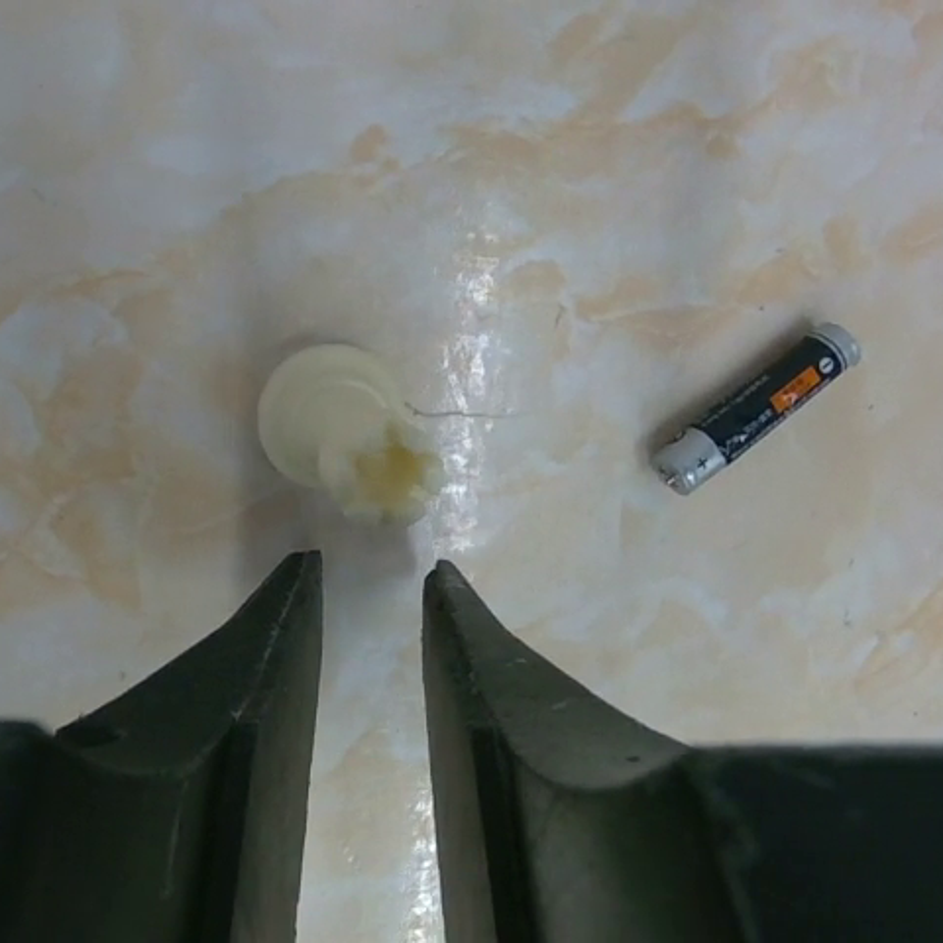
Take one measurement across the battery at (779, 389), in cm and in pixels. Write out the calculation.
Physical size ≈ 4.4 cm
Opposite edges: (664, 481), (849, 335)
Size in pixels = √((849 - 664)² + (481 - 335)²) = 236 px
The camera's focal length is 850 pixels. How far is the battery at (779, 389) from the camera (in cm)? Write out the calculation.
Distance = focal length × physical size / size in pixels = 850 × 4.4 / 236 = 15.8 cm
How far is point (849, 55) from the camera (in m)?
0.149
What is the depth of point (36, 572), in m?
0.140
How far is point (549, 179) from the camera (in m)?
0.142
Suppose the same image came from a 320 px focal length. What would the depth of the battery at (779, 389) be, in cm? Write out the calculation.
Distance = focal length × physical size / size in pixels = 320 × 4.4 / 236 = 6.0 cm
